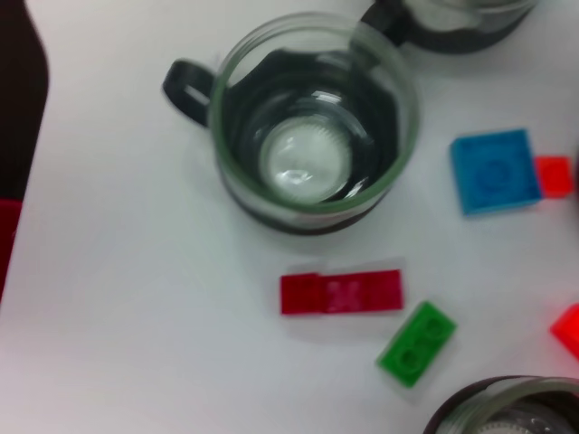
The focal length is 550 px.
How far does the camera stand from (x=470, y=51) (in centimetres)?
25.2

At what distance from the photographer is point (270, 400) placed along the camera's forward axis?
0.222 metres

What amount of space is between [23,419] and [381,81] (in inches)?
7.64

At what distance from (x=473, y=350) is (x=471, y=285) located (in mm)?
27

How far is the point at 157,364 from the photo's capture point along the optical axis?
8.84 inches

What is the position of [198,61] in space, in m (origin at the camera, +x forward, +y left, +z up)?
(0.258, 0.045, 0.074)

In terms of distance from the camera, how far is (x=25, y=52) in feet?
0.838

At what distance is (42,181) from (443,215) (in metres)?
0.177

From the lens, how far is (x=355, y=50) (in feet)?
0.696

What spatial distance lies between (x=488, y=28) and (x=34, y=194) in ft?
0.674

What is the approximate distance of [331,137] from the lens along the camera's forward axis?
0.247 m

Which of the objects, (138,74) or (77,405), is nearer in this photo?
(77,405)

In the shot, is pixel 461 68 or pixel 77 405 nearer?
pixel 77 405

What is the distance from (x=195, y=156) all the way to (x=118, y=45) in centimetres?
6.6

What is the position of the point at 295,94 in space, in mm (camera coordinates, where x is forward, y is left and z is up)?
(234, 0, 53)

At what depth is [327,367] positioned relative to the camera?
0.225 m

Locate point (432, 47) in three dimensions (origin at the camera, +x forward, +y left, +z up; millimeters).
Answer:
(252, -63, 79)

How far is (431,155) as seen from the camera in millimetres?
248

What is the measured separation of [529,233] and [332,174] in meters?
0.090

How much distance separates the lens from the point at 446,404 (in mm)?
220

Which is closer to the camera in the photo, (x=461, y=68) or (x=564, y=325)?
(x=564, y=325)
